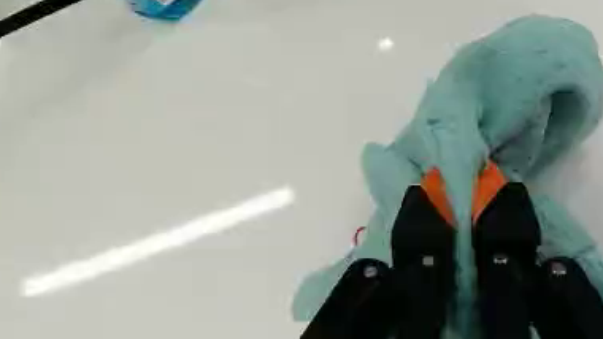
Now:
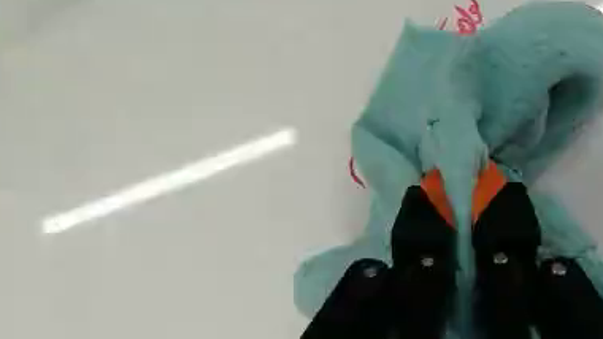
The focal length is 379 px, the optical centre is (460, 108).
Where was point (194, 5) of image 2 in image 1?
[215, 82]
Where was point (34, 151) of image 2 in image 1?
[48, 220]
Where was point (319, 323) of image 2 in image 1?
on the gripper
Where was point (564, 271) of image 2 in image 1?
on the gripper
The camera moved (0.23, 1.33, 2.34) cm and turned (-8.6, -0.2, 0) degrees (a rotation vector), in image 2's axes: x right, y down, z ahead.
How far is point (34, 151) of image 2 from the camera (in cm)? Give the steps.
In image 1: (48, 220)
Lens distortion: too large to triangulate
Estimated depth ~ 33.0 cm
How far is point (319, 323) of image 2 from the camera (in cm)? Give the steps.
In image 1: it moves with the camera, so can't triangulate
Estimated depth ~ 10.6 cm
